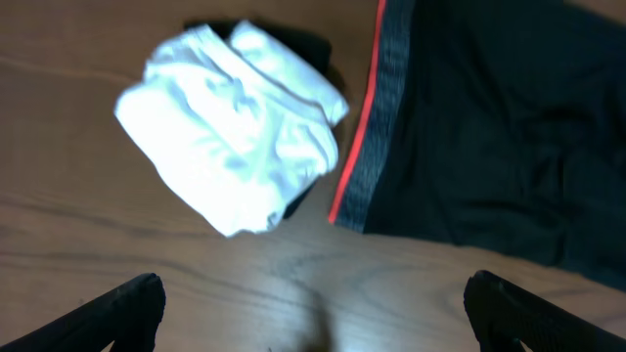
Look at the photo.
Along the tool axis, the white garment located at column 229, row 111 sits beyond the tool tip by 0.260 metres.
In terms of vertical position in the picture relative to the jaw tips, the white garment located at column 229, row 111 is further up.
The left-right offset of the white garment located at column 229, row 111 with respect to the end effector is 0.090 metres to the left.
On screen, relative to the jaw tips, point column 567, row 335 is lower.
